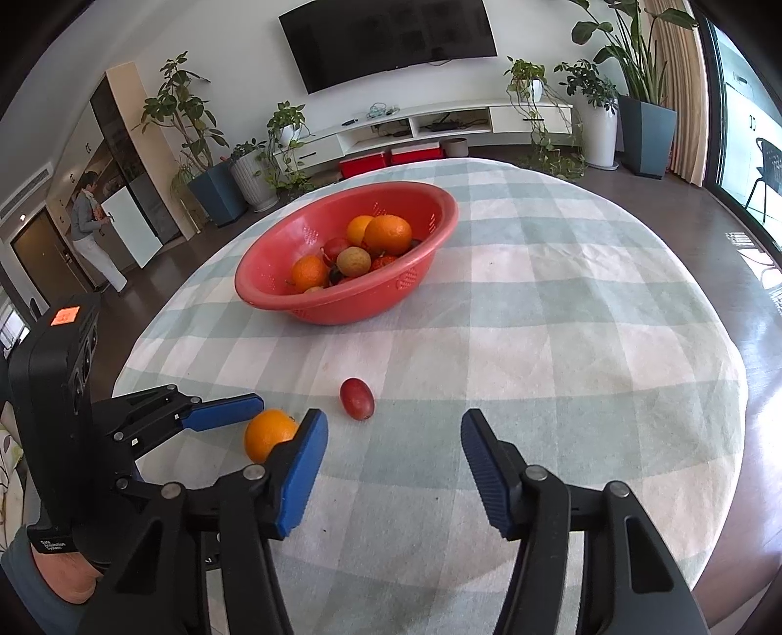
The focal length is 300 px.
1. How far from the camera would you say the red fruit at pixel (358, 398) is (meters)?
Approx. 0.174 meters.
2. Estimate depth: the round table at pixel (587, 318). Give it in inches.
Approx. 7.1 inches.
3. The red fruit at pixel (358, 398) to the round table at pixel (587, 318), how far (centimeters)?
Approx. 16.6 centimeters.
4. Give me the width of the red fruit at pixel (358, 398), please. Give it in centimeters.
Approx. 1.9 centimeters.
